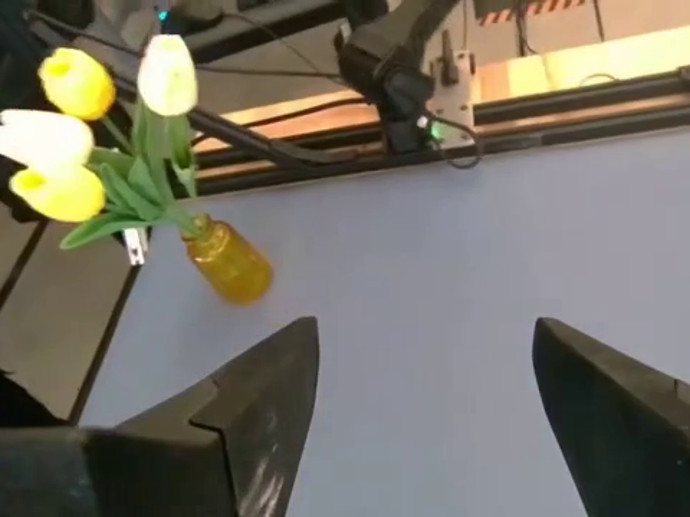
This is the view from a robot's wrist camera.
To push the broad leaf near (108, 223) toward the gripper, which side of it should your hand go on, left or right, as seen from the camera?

left

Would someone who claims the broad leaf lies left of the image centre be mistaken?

no

